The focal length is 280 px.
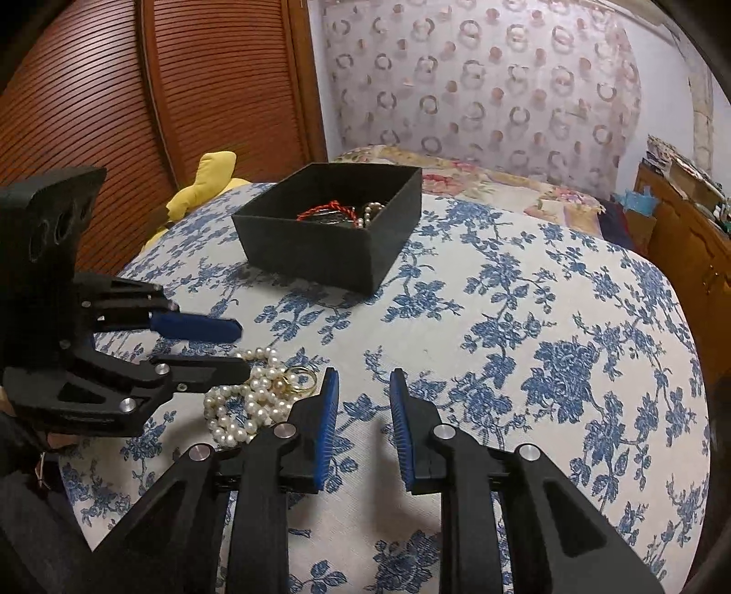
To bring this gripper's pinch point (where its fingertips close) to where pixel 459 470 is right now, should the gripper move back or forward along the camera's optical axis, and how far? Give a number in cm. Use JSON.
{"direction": "back", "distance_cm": 6.8}

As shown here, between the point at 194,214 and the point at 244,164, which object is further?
the point at 244,164

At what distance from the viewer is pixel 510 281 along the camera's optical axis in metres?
0.20

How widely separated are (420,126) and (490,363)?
2.11 m

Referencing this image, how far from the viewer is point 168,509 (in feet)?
0.14

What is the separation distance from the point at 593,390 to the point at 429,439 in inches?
5.29

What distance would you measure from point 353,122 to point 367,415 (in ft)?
7.70

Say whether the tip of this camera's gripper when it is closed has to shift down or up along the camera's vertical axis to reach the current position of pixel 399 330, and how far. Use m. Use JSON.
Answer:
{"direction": "up", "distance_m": 0.022}

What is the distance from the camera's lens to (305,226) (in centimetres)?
18.2

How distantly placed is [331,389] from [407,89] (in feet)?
7.15

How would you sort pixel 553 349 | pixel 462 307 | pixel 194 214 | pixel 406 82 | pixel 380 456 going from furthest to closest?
pixel 406 82 > pixel 194 214 > pixel 462 307 > pixel 553 349 > pixel 380 456

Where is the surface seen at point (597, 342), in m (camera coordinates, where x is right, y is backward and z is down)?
(0.168, -0.149, 0.024)

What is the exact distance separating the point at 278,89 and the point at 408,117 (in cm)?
114.1

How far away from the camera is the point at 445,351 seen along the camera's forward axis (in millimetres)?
165

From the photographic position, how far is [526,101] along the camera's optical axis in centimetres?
123.6

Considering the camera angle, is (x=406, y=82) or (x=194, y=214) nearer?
(x=194, y=214)

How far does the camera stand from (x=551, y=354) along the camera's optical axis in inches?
5.95

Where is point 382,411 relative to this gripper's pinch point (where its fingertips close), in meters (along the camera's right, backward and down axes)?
(0.009, -0.014, 0.019)

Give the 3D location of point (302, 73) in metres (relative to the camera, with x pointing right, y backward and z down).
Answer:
(-0.299, -0.993, -1.146)

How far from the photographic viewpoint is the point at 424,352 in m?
0.17

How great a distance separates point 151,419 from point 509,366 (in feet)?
0.79

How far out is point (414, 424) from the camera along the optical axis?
3.28 inches

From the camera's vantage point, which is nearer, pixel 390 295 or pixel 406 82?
pixel 390 295

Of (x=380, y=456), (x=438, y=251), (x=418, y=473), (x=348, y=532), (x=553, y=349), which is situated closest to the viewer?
(x=418, y=473)

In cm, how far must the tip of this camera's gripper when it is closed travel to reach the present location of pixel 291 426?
5.5

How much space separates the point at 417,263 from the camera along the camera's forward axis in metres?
0.23

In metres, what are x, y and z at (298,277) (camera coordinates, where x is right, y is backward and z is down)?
(-0.054, -0.229, -0.026)
